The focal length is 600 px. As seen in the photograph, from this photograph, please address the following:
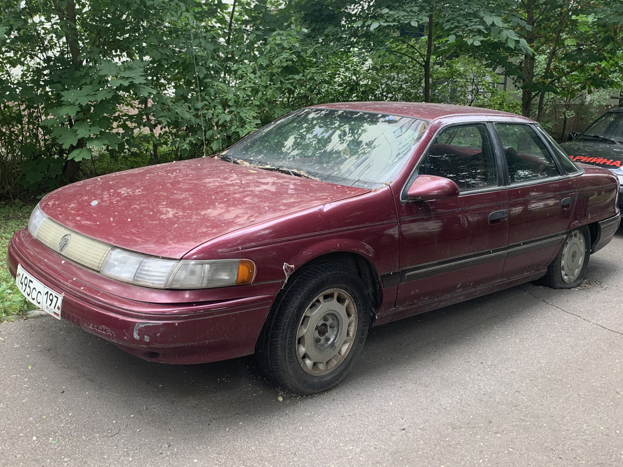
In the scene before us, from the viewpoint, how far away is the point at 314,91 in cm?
803

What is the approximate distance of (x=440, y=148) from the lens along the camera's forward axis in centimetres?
395

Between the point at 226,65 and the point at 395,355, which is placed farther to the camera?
the point at 226,65

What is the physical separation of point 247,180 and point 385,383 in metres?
1.48

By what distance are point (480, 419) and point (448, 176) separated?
5.01 feet

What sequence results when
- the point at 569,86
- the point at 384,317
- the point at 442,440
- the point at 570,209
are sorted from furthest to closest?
the point at 569,86 > the point at 570,209 > the point at 384,317 > the point at 442,440

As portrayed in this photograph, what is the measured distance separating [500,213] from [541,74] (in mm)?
7526

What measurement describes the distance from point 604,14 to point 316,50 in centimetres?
437

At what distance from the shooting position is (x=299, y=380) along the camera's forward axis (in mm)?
3276

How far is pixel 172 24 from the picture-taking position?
658cm

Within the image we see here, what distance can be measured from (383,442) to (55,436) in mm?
1574

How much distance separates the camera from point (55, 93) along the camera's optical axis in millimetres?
6285

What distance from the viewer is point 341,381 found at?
356 centimetres

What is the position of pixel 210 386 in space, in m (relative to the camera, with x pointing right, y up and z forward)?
(-0.57, -0.86, 3.41)

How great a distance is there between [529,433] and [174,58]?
5.24m

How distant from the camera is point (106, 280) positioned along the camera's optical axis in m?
2.91

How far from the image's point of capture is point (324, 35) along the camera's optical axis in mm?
7955

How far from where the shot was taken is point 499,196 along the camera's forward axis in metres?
4.23

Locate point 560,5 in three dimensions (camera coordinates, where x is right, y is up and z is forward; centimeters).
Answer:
(387, 354, 927)

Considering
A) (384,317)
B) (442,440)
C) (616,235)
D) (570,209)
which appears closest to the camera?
(442,440)

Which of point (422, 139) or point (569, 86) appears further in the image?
point (569, 86)

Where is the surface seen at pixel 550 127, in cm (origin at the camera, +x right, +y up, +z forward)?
(574, 255, 1447)

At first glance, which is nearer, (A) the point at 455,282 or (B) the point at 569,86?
(A) the point at 455,282
